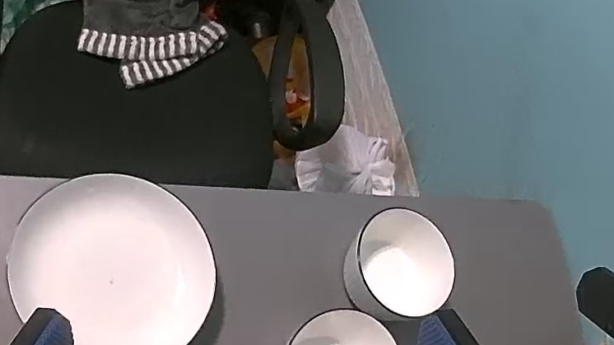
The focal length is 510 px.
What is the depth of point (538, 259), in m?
0.596
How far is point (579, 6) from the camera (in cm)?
57.4
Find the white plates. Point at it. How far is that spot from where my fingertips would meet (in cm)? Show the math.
Where the fingertips would meet: at (242, 309), depth ≈ 13.1 cm
White plates: at (111, 271), depth ≈ 43.2 cm
Forward = object depth - fingertip depth = 43.2 - 13.1 = 30.1 cm
Right of the fingertips ≈ -11.6 cm
Down from the fingertips ≈ 4.8 cm
Total distance = √(forward² + right² + down²) = √(30.1² + (-11.6)² + 4.8²) = 32.6 cm
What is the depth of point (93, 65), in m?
0.813
